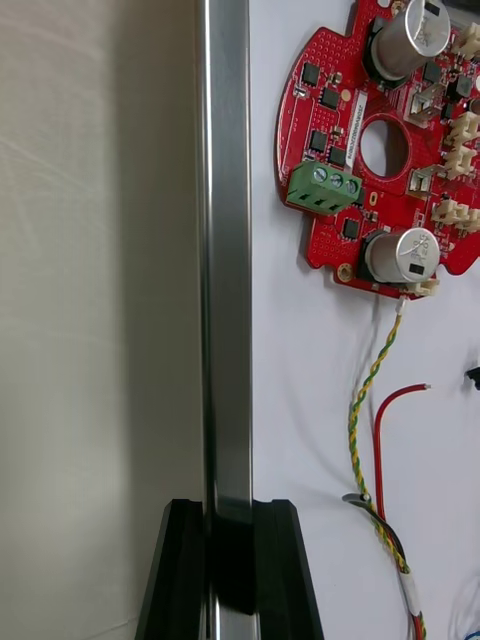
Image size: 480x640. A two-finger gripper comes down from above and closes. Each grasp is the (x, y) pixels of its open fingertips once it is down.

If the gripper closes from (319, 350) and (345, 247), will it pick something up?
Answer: No

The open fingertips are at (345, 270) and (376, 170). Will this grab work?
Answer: No

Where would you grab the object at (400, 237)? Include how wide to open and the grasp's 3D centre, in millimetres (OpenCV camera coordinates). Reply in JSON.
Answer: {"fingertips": [[392, 309], [420, 214]], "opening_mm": 48, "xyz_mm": [84, -28, 189]}

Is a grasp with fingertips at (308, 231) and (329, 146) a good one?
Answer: Yes

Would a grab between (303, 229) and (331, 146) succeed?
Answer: Yes

